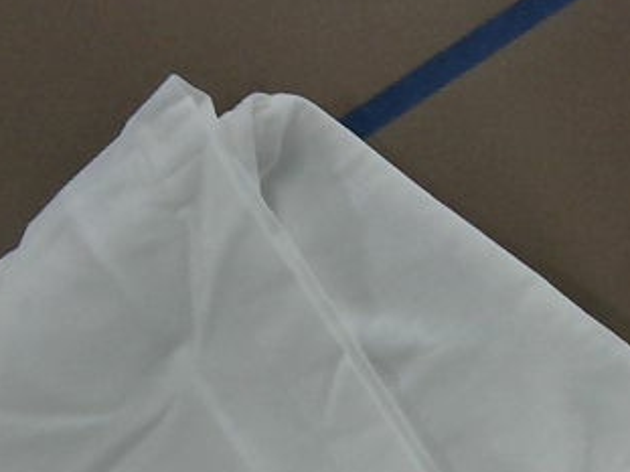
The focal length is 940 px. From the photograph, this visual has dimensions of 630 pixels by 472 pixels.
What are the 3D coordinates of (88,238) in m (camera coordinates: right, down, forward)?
(-0.072, 0.001, 0.313)

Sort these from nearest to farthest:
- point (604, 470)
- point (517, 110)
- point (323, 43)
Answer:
point (604, 470) < point (517, 110) < point (323, 43)

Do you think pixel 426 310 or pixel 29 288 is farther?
pixel 29 288

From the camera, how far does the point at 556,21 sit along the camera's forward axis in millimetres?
279

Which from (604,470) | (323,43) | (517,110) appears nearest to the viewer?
(604,470)

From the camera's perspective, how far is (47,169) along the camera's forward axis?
32.1cm

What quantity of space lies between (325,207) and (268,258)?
0.078ft

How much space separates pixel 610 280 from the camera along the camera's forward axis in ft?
0.872

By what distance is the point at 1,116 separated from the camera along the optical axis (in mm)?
328

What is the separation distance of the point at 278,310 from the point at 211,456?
4.9cm

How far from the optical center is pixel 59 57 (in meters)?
0.325

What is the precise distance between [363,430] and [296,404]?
2.2cm

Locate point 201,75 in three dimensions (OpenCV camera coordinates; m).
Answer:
(-0.036, -0.052, 0.309)

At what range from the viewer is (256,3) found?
0.307 meters

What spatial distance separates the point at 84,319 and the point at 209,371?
4.6 cm

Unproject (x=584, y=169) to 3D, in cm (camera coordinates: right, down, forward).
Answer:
(8.0, -2.0, 27.1)

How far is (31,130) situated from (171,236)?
6.2cm

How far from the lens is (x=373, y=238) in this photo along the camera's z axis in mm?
285

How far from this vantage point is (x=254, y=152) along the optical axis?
0.300 metres

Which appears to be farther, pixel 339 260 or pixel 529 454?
pixel 339 260

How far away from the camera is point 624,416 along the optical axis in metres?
0.257

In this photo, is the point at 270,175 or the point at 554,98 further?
the point at 270,175

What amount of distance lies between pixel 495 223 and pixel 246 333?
84 mm
